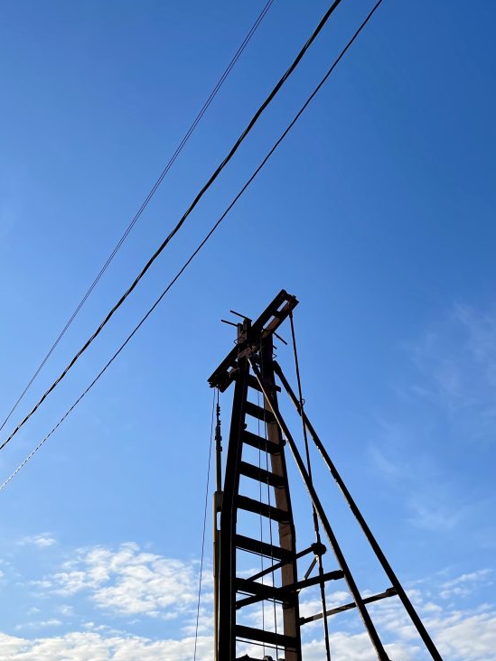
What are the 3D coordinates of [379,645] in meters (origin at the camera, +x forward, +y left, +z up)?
(8.16, -1.53, -3.67)

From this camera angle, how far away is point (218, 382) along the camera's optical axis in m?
14.4

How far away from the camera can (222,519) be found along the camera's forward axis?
1203 cm

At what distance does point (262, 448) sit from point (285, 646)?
3.43m

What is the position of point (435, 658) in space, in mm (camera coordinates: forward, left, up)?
(8445, -2262, -3966)

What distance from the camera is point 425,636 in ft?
28.2

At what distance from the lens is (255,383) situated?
1354cm

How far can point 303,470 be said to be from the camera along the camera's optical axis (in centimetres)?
1055

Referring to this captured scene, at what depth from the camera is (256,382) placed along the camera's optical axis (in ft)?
44.3

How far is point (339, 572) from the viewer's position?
396 inches

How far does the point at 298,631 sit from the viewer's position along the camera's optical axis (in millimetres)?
11514

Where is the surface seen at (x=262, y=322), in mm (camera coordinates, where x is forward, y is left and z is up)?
(13726, -293, 144)

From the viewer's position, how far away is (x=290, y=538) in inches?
489
